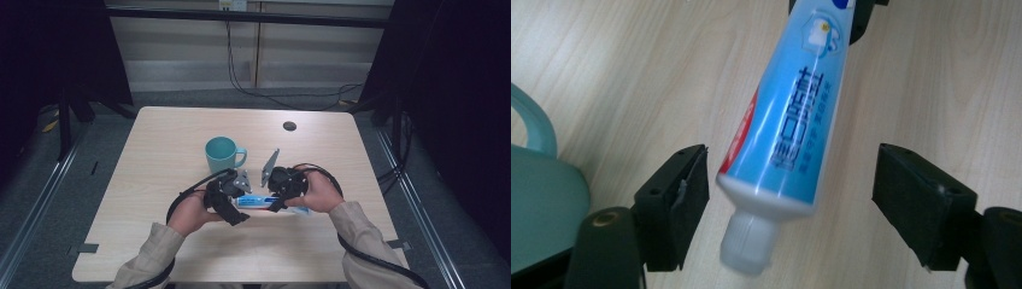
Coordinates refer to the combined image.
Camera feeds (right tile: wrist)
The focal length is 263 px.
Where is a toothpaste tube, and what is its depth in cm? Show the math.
Pixel: (790, 115)
Opposite edges: (741, 124), (827, 143)
Size in the image = sqrt((827 - 741)^2 + (143 - 124)^2) = 88 px
Physical size: about 2.8 cm
Distance from the camera = focal length * physical size / size in the image = 263 * 2.8 / 88 = 8.4 cm
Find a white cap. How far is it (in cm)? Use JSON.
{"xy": [749, 245], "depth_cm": 8.1}
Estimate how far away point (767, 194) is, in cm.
7.7
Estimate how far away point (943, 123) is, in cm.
16.5
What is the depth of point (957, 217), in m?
0.066
